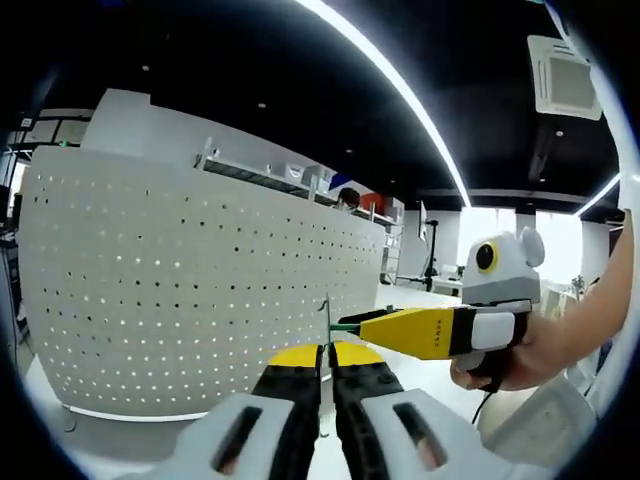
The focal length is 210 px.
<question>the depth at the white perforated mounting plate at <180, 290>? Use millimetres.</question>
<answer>About 211 millimetres.</answer>
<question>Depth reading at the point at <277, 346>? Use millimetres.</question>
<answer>About 319 millimetres from the camera.</answer>
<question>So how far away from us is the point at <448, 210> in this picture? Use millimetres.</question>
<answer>4932 millimetres, roughly.</answer>
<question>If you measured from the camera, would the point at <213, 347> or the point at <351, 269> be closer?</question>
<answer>The nearer one is the point at <213, 347>.</answer>
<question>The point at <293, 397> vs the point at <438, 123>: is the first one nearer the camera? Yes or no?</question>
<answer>Yes</answer>
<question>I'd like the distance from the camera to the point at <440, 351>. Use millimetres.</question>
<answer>About 98 millimetres.</answer>
